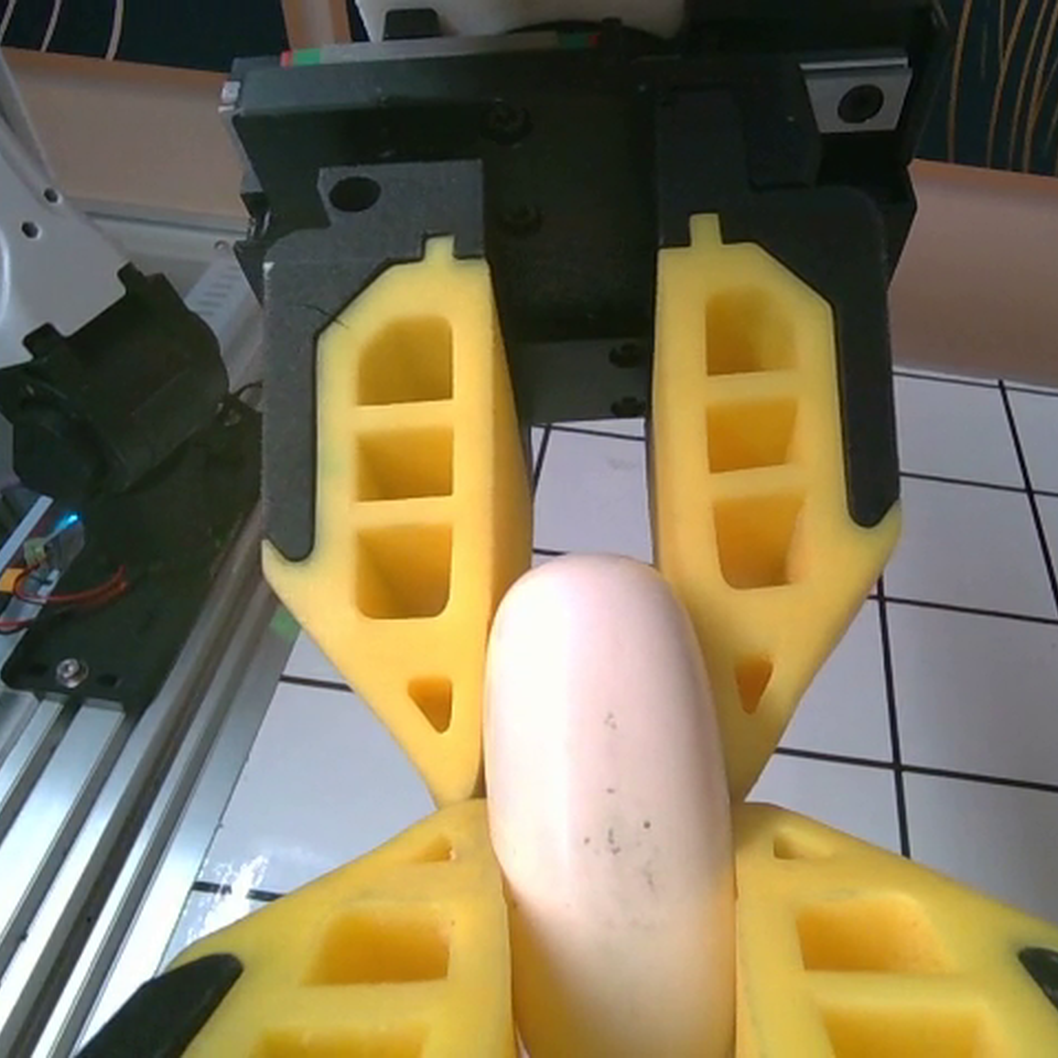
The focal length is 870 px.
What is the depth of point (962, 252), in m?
0.617
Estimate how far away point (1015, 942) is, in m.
0.063
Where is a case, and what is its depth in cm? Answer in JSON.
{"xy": [607, 772], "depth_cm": 7.4}
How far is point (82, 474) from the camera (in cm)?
36.0
